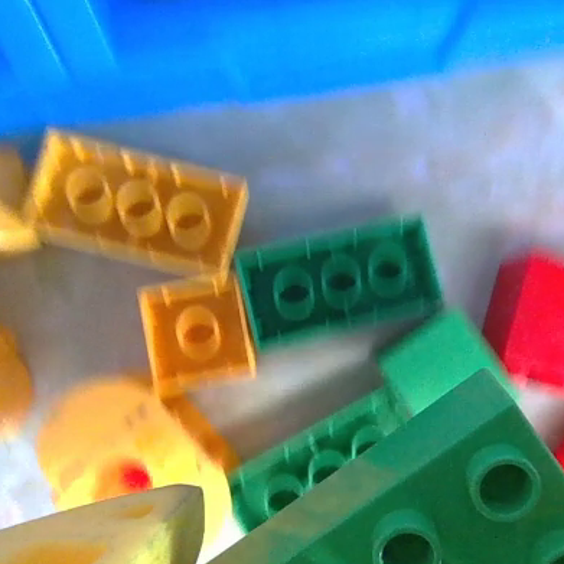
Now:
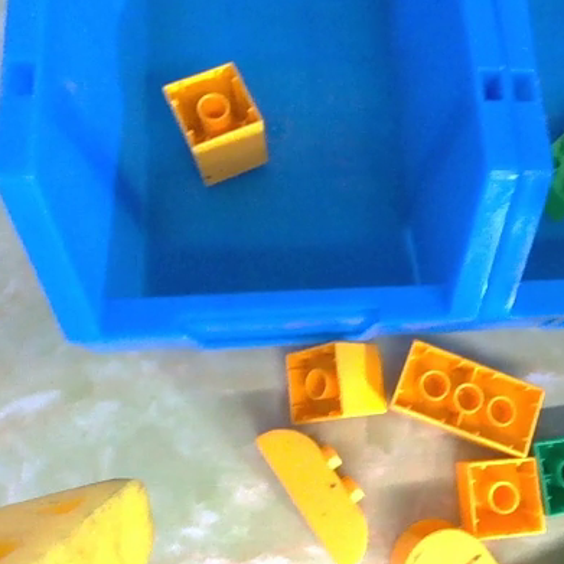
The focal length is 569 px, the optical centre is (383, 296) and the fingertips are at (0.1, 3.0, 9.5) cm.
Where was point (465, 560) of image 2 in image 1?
[126, 418]
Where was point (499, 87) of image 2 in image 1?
out of view
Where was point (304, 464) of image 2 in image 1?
out of view
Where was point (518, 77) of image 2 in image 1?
out of view
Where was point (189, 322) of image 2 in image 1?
out of view
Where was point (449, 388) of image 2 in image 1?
[108, 192]
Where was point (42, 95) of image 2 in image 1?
out of view
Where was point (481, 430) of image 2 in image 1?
[160, 244]
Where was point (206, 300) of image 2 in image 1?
out of view
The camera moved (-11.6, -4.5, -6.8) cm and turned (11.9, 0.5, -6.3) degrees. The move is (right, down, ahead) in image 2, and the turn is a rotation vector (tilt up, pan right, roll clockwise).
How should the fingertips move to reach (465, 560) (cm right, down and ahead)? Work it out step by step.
Same point in image 1: (126, 418)
Lens distortion: small
Without the rotation = (126, 418) rotated by (-11.9, -0.5, 6.3) degrees = (84, 518)
Disparity in x = 84 − 465 = -381 px
Pixels from centre = 84 − 383 = -299 px
Depth = (focal length × move right − pixels from centre × move ahead) / disparity = (569 × (-11.6) − (-299) × (-6.8)) / (-381) = (-6600.4 − 2033.2) / (-381) = -8633.6 / (-381) = 22.7 cm
Right of the camera = (x − centre x) × depth / focal length = (465 − 383) × 22.7 / 569 = 3.3 cm
Down from the camera = (y − centre y) × depth / focal length = (560 − 296) × 22.7 / 569 = 10.5 cm
Offset = (right, down, depth) − fingertips = (3.3, 10.5, 22.7) − (0.1, 3.0, 9.5) = (3.2, 7.5, 13.2) cm
Between the fingers? no
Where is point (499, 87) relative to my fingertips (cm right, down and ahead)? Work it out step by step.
Same point in image 1: out of view, so can't triangulate
Depth by eye ≈ 18.6 cm
Right of the camera = (x − centre x) × depth / focal length = (499 − 383) × 18.6 / 569 = 3.8 cm
Down from the camera = (y − centre y) × depth / focal length = (87 − 296) × 18.6 / 569 = -6.8 cm
Offset = (right, down, depth) − fingertips = (3.8, -6.8, 18.6) − (0.1, 3.0, 9.5) = (3.7, -9.8, 9.1) cm
Between the fingers? no
